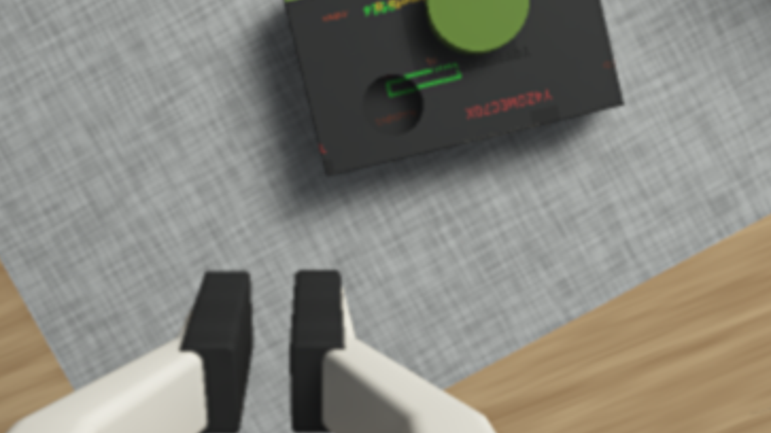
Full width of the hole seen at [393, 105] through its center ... 2.1 centimeters
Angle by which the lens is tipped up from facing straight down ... 5°
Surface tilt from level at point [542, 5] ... 0°
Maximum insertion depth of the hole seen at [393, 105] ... 0.6 centimeters
